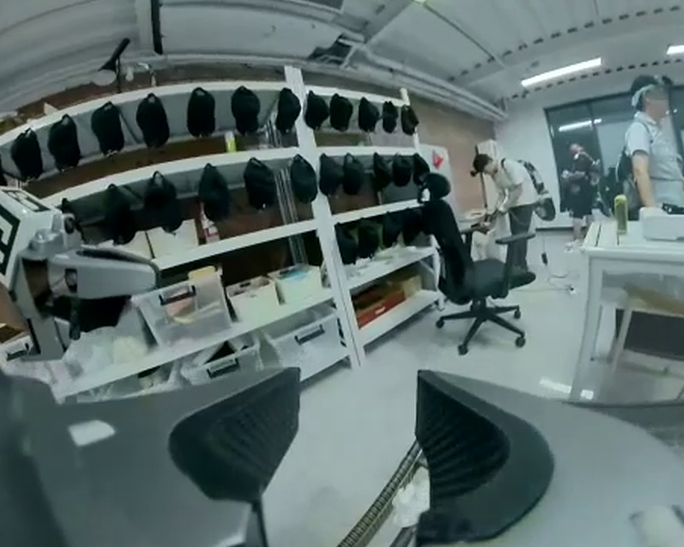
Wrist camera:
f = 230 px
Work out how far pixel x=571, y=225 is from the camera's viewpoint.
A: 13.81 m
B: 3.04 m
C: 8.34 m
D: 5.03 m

B

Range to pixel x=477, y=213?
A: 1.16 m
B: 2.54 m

B

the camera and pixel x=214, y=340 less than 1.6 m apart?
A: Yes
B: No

A

